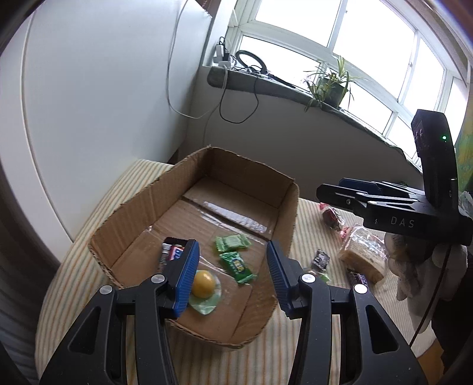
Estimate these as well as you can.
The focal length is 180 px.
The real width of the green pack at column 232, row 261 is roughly 23 mm.
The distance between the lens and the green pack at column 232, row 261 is 213 mm.
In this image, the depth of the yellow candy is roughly 168 mm.
